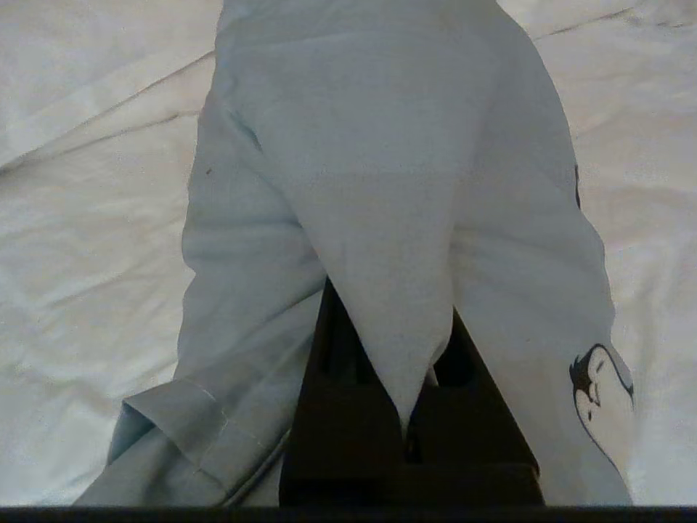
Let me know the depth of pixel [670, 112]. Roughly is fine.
76 centimeters
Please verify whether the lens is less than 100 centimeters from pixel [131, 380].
yes
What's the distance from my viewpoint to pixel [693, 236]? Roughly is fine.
60 centimeters
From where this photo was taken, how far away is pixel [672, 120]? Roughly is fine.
75 centimeters
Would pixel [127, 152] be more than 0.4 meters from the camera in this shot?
yes
